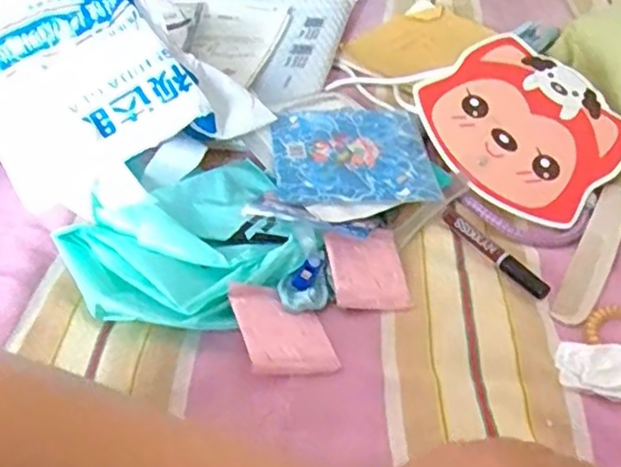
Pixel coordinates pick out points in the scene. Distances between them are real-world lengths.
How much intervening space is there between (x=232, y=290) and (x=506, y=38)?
353mm

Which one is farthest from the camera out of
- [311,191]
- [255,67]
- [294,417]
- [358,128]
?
[255,67]

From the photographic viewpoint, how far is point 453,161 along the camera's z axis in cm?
52.7

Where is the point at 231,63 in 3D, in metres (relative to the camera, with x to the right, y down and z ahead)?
(-0.077, -0.167, 0.644)

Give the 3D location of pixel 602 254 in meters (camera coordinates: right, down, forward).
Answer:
(0.223, 0.016, 0.498)

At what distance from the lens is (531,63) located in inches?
22.79

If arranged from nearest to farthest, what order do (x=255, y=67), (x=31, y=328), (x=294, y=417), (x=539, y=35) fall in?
1. (x=294, y=417)
2. (x=31, y=328)
3. (x=255, y=67)
4. (x=539, y=35)

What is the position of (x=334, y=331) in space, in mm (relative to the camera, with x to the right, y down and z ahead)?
(16, 63, 421)

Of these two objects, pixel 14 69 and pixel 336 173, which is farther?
pixel 336 173

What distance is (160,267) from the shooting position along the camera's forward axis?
0.432m

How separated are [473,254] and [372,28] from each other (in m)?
0.374

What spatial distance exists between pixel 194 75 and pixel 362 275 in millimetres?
194

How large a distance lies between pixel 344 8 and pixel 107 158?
416 millimetres

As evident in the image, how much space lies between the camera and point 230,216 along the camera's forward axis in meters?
0.474

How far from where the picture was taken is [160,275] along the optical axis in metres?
0.428

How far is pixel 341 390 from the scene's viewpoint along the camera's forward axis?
0.387 metres

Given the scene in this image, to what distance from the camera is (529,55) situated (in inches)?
22.97

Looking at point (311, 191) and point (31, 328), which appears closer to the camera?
point (31, 328)

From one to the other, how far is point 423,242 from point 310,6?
378 mm

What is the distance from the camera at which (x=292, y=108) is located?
572mm

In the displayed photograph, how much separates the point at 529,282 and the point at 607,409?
0.105 meters

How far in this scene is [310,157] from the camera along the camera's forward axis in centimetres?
50.9
